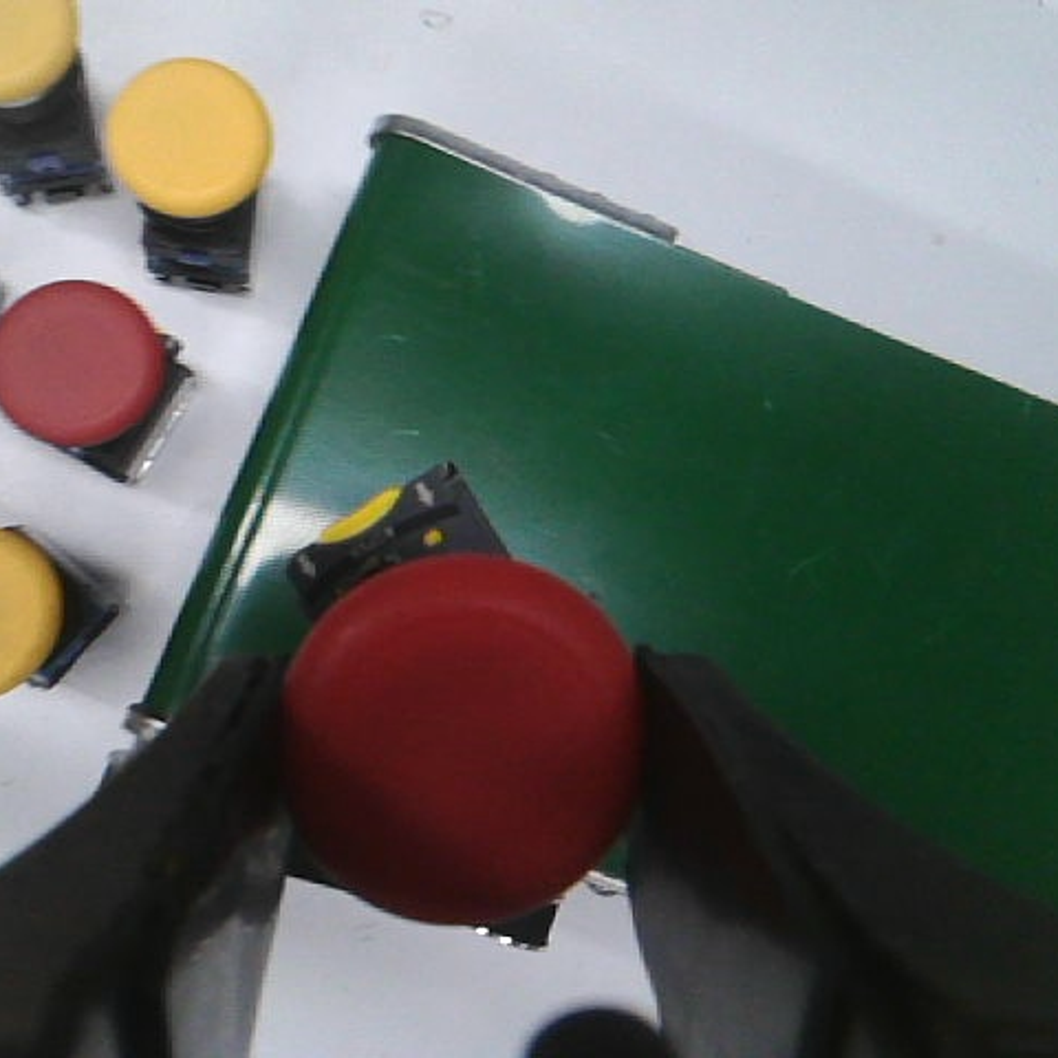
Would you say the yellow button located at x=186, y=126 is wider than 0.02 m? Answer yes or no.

yes

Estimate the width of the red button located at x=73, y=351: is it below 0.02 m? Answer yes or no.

no

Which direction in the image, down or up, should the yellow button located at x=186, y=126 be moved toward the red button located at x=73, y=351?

down

